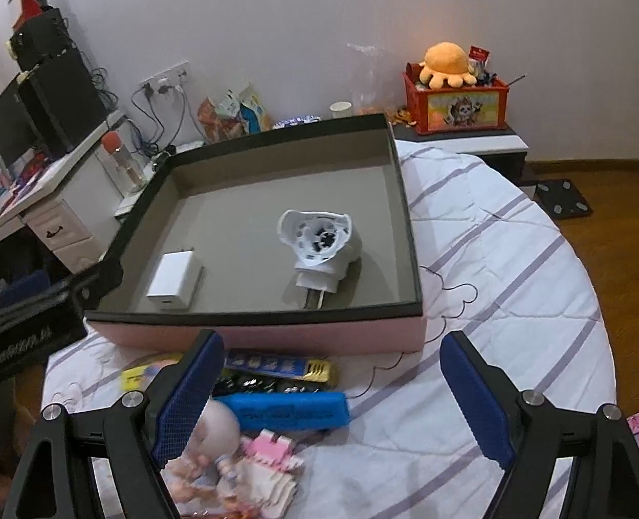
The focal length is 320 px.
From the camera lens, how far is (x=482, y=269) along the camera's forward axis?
0.225 meters

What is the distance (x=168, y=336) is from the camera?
0.706ft

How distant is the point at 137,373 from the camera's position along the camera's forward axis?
22.4 centimetres

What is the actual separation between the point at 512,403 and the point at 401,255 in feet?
0.620

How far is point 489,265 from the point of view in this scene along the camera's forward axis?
0.743 ft

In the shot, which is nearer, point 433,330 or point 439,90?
point 433,330

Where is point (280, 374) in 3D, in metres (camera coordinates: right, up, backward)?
(-0.026, -0.075, -0.197)

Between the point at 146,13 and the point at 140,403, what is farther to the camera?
the point at 146,13

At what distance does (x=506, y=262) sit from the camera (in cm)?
22.4

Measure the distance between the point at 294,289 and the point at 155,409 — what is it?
0.189 meters

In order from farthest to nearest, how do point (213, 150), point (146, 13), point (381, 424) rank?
point (146, 13) → point (213, 150) → point (381, 424)

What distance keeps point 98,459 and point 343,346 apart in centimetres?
23.9

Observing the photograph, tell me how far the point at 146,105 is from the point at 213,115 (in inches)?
13.61

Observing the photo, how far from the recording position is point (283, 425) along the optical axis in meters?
0.173

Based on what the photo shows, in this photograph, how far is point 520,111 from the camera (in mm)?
1037

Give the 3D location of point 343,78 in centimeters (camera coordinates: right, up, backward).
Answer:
(8.1, 65.8, -101.3)

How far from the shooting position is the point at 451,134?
35.88 inches

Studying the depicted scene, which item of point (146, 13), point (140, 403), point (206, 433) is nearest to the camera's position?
point (140, 403)

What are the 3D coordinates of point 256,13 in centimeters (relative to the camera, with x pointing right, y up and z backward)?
(-22.7, 84.1, -82.6)

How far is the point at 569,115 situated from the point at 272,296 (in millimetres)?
1556

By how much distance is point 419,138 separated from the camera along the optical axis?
3.072 ft

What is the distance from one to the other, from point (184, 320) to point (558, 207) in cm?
147.7

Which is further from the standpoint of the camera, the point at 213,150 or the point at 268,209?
the point at 213,150
